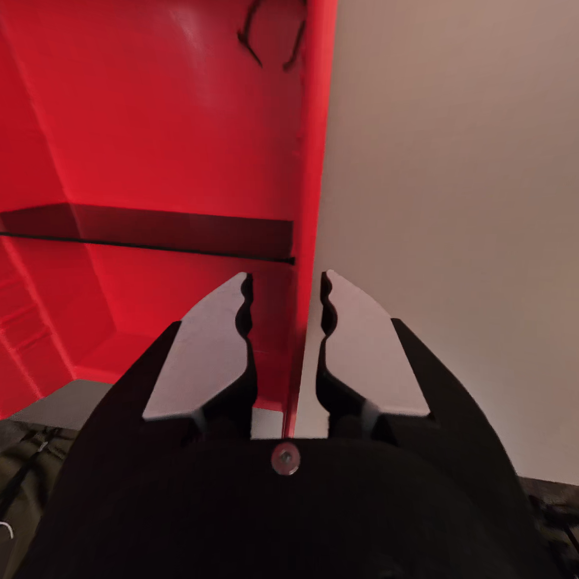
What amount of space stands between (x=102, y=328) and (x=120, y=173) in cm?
15.0

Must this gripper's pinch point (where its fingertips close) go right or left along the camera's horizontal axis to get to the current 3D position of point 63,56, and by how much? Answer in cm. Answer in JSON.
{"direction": "left", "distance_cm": 13.8}

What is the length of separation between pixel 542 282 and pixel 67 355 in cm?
38.2

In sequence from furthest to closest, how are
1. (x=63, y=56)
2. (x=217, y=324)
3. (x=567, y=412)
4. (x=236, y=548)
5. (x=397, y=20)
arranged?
(x=567, y=412)
(x=63, y=56)
(x=397, y=20)
(x=217, y=324)
(x=236, y=548)

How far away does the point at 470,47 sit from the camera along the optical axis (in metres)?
0.13

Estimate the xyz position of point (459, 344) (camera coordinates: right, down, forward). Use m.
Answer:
(0.148, 0.048, 0.212)

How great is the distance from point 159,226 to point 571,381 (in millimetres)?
359

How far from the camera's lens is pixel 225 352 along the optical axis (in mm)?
80

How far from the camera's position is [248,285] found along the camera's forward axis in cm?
12.4

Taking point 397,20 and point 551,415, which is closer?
point 397,20

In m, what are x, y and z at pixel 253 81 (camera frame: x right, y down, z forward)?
(-0.021, -0.122, 0.143)

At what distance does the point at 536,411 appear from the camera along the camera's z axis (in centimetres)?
23.3

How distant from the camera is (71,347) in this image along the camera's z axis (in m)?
0.21

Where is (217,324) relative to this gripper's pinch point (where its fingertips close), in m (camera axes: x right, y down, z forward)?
(-0.026, 0.020, -0.053)

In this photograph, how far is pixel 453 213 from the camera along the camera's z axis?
0.17 meters

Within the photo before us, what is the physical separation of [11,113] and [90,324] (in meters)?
0.16

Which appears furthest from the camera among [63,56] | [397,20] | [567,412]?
[567,412]

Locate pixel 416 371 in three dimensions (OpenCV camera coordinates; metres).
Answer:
(0.038, 0.025, 0.073)

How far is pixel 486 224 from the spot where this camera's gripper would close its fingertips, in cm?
14.1

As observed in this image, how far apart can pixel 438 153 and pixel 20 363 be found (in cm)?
32.4

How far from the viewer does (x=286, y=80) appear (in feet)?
0.46

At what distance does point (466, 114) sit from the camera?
0.14 meters

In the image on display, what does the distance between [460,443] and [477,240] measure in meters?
0.16

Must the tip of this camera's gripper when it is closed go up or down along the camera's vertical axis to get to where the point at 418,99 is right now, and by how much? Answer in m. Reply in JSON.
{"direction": "up", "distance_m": 0.102}

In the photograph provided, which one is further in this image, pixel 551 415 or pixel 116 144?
pixel 551 415

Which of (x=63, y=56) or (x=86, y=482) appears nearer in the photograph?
(x=86, y=482)

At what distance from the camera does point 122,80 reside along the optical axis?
0.15 meters
